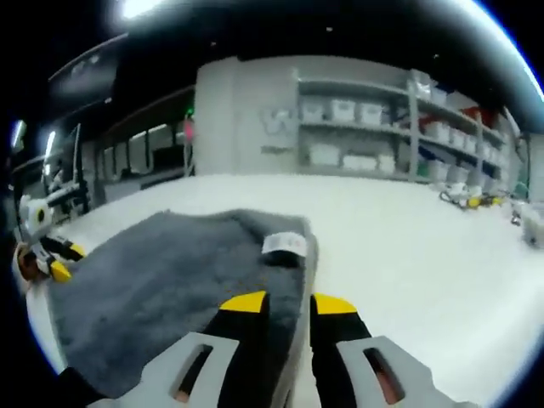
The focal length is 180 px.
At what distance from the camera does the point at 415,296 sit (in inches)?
5.44

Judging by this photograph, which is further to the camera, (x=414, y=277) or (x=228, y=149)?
(x=228, y=149)

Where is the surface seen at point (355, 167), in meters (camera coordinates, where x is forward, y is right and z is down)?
(2.189, 0.945, -0.572)

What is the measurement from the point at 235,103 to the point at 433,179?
3139 mm

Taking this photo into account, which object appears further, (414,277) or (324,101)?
(324,101)

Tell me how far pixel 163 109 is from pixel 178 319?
448.8 centimetres

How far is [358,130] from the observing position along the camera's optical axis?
2306 millimetres

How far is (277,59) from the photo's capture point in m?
2.094

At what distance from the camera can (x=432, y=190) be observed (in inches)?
27.93

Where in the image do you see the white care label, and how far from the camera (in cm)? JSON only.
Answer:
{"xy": [285, 245], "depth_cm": 19.1}

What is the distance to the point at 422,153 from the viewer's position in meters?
2.219

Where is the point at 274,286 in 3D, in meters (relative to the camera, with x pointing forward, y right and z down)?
(0.158, -0.008, 0.069)

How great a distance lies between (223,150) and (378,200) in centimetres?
248.0

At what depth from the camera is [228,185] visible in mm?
712

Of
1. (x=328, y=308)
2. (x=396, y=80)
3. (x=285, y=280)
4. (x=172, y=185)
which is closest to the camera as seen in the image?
(x=328, y=308)

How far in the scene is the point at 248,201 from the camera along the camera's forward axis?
19.02 inches

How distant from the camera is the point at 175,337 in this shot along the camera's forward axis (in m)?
0.091

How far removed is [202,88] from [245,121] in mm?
954
